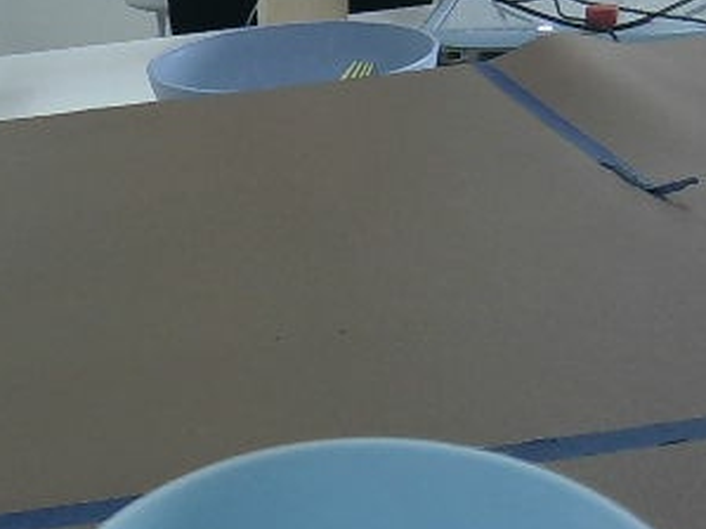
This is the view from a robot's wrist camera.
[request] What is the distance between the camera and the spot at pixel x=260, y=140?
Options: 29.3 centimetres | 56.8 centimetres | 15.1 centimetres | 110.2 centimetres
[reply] 56.8 centimetres
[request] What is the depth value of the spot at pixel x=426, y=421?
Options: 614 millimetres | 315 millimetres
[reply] 315 millimetres
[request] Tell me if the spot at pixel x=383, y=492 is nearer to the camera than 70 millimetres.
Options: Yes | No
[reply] No
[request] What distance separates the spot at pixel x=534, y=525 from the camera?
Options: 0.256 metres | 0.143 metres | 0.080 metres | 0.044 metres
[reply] 0.143 metres
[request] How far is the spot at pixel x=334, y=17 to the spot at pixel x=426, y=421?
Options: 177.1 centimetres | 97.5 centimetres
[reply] 97.5 centimetres
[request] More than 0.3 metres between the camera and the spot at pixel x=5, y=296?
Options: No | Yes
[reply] Yes
